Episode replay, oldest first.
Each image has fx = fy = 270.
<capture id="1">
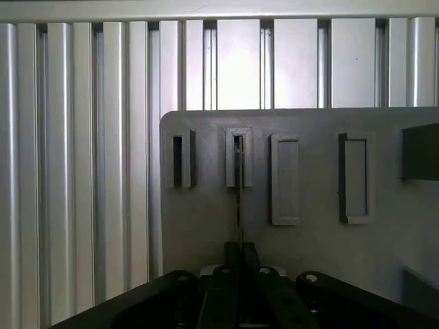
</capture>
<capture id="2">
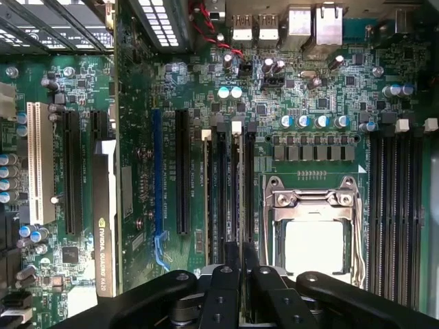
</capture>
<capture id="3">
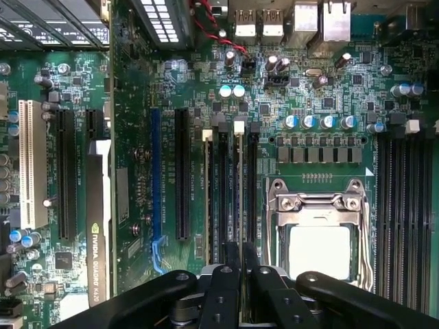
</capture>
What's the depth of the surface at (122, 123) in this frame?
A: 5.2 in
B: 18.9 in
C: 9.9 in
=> A
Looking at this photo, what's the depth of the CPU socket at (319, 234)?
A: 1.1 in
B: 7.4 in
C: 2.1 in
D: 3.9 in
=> B
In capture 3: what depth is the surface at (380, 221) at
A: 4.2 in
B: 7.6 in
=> B
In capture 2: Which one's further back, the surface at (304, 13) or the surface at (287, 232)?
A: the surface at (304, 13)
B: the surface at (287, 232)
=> B
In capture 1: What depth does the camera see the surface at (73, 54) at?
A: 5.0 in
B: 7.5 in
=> B
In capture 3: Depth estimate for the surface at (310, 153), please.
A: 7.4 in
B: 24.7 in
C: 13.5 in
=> A
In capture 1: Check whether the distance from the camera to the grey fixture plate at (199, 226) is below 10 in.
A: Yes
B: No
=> A
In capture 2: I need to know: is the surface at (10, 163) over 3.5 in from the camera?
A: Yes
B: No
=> A
